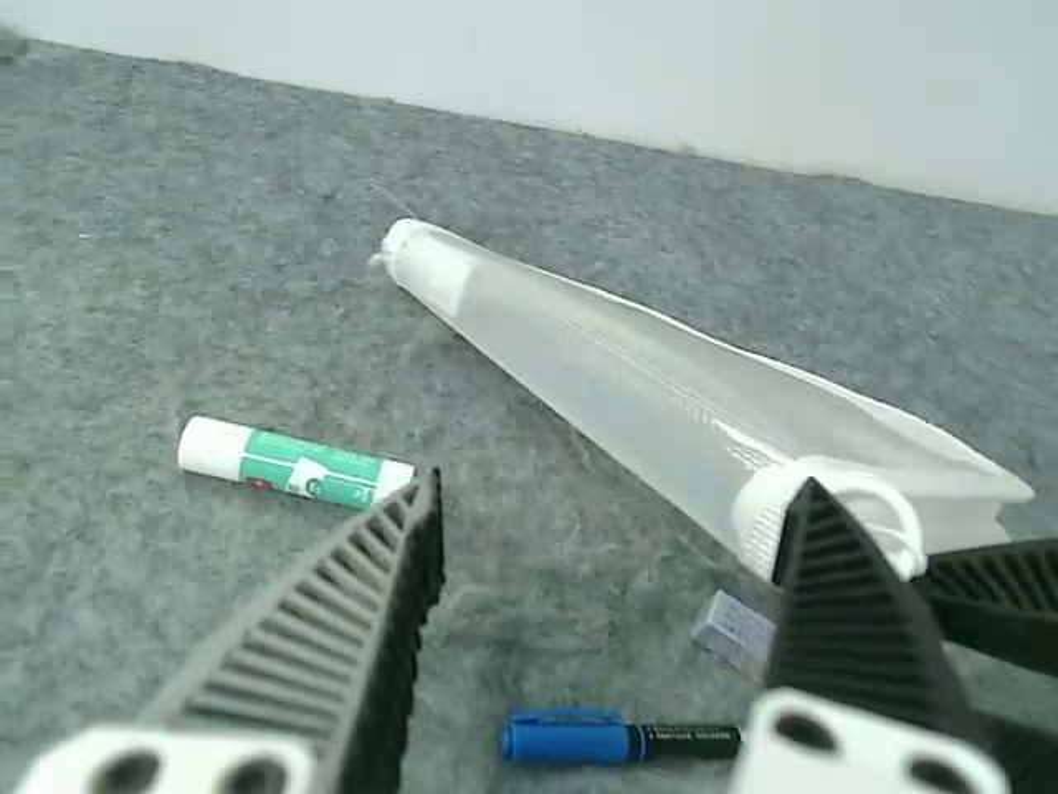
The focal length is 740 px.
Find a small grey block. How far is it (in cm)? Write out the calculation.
Location: (731, 627)
Edges: (721, 658), (751, 609)
Size in the image = √((751 - 721)² + (658 - 609)²) = 57 px
Physical size ≈ 2.1 cm
Depth = focal length × physical size / size in the image = 740 × 2.1 / 57 = 27.3 cm
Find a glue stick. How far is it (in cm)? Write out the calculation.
Location: (295, 463)
Edges: (289, 491), (300, 439)
Size in the image = √((300 - 289)² + (491 - 439)²) = 53 px
Physical size ≈ 2.0 cm
Depth = focal length × physical size / size in the image = 740 × 2.0 / 53 = 27.9 cm
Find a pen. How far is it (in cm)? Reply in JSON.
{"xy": [622, 738], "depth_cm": 24.7}
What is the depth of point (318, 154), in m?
0.400
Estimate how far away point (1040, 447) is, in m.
0.376
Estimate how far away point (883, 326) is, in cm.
40.6
